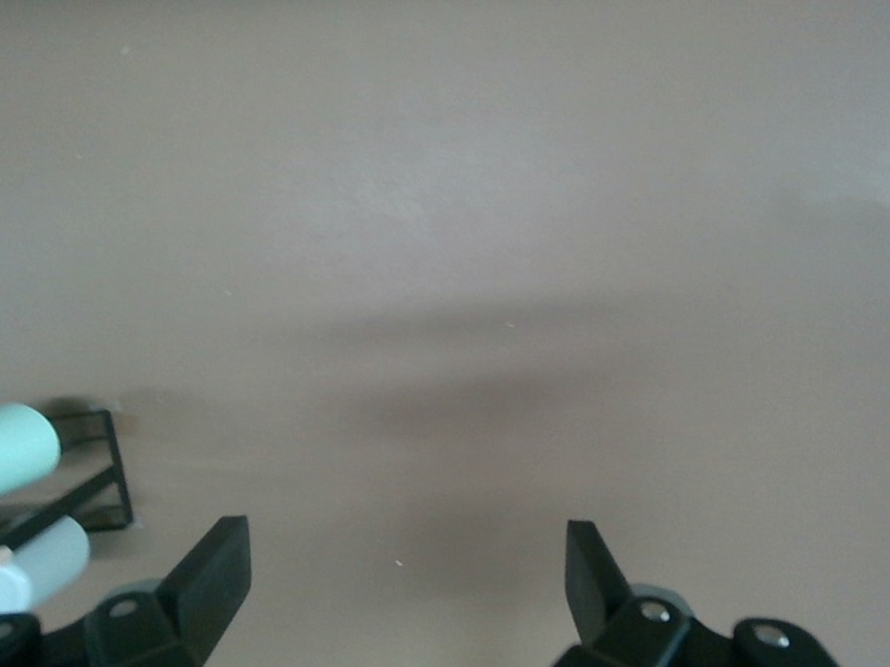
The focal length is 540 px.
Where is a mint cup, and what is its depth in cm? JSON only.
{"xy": [27, 445], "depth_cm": 46.1}
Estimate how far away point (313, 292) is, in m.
0.55
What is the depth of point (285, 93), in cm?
51.6
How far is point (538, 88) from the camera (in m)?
0.52
